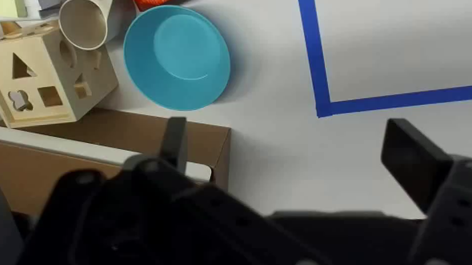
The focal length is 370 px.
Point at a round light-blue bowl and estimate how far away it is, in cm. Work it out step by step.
Location: (174, 48)
Edge pixels: (176, 6), (176, 109)
Size in pixels = 109 - 6 = 103 px
Real size: about 17.2 cm
Distance from the camera = focal length * real size / size in pixels = 370 * 17.2 / 103 = 61.8 cm
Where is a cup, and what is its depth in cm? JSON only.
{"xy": [108, 14], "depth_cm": 52.6}
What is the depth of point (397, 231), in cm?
9.0
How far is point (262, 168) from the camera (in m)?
0.710
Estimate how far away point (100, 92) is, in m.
0.638
